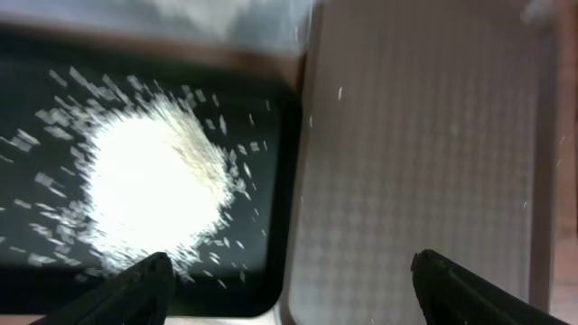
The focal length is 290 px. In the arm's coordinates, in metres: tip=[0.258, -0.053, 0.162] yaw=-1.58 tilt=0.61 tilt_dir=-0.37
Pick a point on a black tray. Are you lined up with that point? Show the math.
Black tray: pixel (37, 288)
Going straight down, the gripper lands at: (243, 221)
Error right in the image: about -0.153 m
Error up in the image: about -0.049 m
Image right, in the arm's axes = (cos(yaw), sin(yaw)) = (cos(-1.58), sin(-1.58)) = (-0.009, -1.000)
Image up, in the arm's axes = (-sin(yaw), cos(yaw)) = (1.000, -0.009)
Move = error right * image right + error up * image up = -0.153 * (-0.009, -1.000) + (-0.049) * (1.000, -0.009) = (-0.048, 0.153) m
Goal = tip + move = (0.258, -0.053) + (-0.048, 0.153) = (0.210, 0.100) m
Distance to move = sqrt((-0.048)^2 + 0.153^2) = 0.160 m
Lined up (within 0.02 m)? 0.160 >= 0.02, so no
